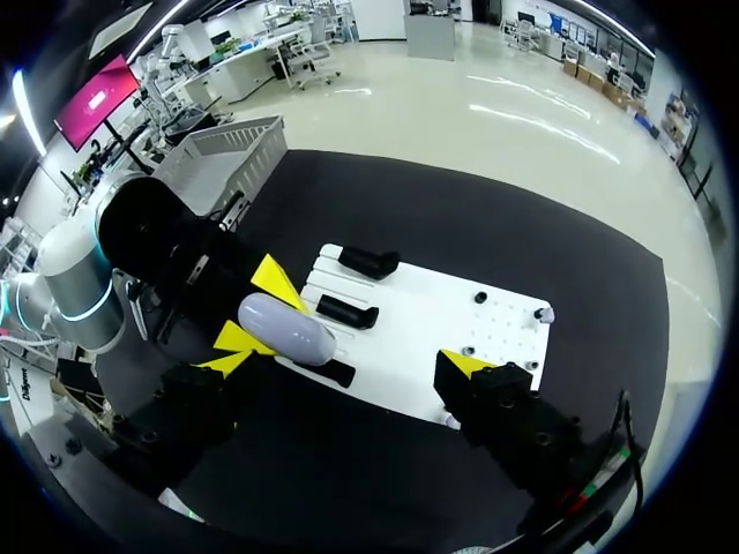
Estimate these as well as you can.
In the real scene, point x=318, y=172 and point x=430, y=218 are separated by 20.1 cm, point to point.
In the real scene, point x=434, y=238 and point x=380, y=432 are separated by 23.3 cm, point to point.
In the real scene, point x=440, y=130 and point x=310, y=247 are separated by 173.2 cm, point to point.
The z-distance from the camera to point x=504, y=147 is 138.0 cm.
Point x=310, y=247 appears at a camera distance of 31.6 cm.
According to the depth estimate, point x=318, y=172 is 38.2 cm from the camera.
